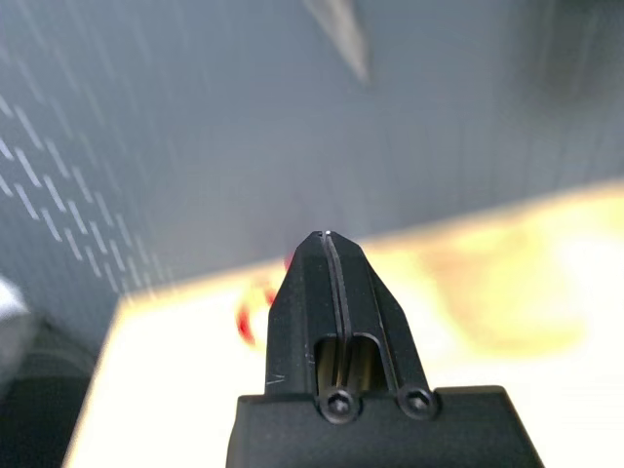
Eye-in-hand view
> Does pixel (376, 284) or pixel (507, 428) sit farther from the camera?
Pixel (376, 284).
> Need to know the nearer one: pixel (367, 405) or pixel (334, 356).
Pixel (367, 405).
> Pixel (382, 312) and pixel (367, 405): distance?
Approximately 3.0 cm.
> Which is closest to the camera between pixel (382, 312) and pixel (247, 422)?
Pixel (247, 422).
> Distance from pixel (507, 428) to pixel (301, 315)?
Approximately 4.5 cm.
